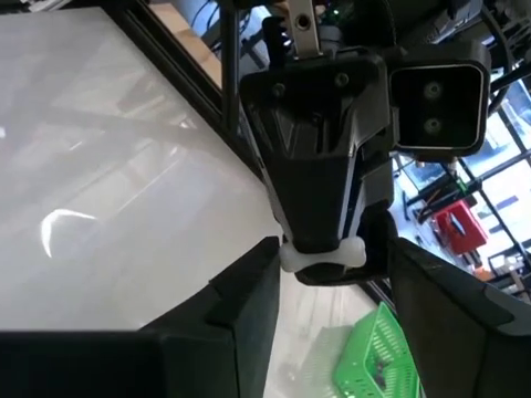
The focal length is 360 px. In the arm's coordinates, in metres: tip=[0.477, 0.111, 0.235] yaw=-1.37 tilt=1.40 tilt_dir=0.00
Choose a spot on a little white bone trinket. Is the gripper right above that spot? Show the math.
Little white bone trinket: pixel (325, 258)
Going straight down, the gripper lands at: (344, 257)
Offset right in the picture ≈ -0.007 m
Offset up in the picture ≈ -0.003 m
Picture right, in the arm's axes = (cos(yaw), sin(yaw)) = (cos(-1.37), sin(-1.37)) = (0.199, -0.980)
Picture up, in the arm's axes = (-sin(yaw), cos(yaw)) = (0.980, 0.199)
Move = offset right × picture right + offset up × picture up = -0.007 × (0.199, -0.980) + (-0.003) × (0.980, 0.199) = (-0.004, 0.006) m
New position = tip + move = (0.477, 0.111) + (-0.004, 0.006) = (0.473, 0.117) m
Length of the move = √((-0.004)² + 0.006²) = 0.007 m
Lined up (within 0.02 m)? 0.007 < 0.02, so yes
